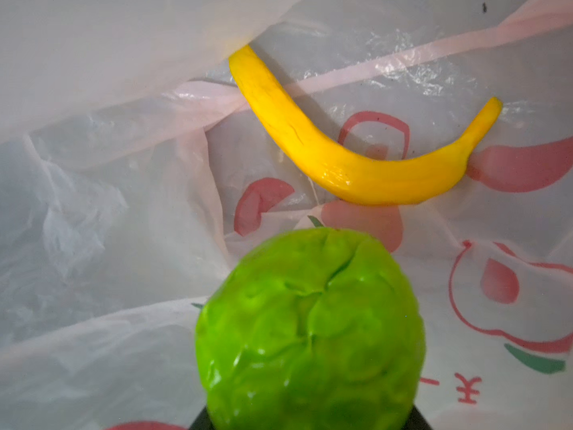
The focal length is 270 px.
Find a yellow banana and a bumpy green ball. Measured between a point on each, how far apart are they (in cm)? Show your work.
Yellow banana: pixel (363, 180), depth ≈ 17.5 cm
Bumpy green ball: pixel (312, 347), depth ≈ 6.3 cm
Gap across the image ≈ 6.8 cm
Depth gap = 17.5 - 6.3 = 11.2 cm
Straight-line distance = sqrt(gap across the image^2 + depth gap^2) = sqrt(6.8^2 + 11.2^2) = 13.1 cm
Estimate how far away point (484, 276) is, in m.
0.18
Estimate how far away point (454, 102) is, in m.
0.18
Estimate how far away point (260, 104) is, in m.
0.19
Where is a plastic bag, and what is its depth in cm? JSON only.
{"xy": [559, 261], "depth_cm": 17.1}
